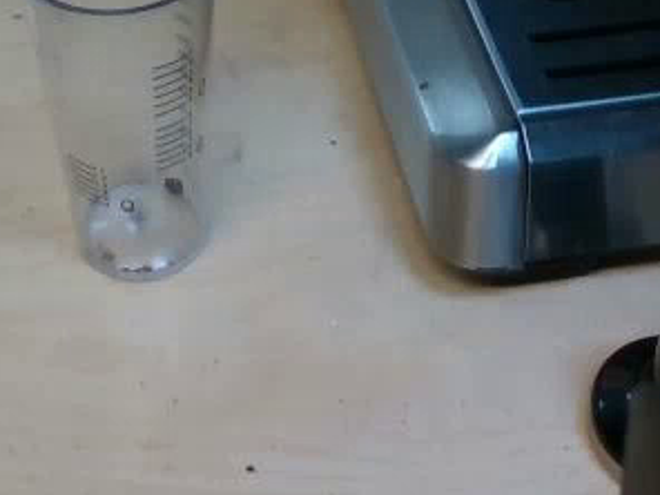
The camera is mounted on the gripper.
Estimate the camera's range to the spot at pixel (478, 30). Around 40.3 centimetres
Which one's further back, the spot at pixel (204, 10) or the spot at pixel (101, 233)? The spot at pixel (101, 233)
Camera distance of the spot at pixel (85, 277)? Around 40.8 centimetres
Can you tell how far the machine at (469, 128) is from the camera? Around 38.0 centimetres
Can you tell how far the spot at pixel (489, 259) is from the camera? Around 39.4 centimetres
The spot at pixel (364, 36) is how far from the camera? Around 44.3 centimetres
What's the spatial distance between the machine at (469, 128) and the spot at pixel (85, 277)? Around 12.4 centimetres
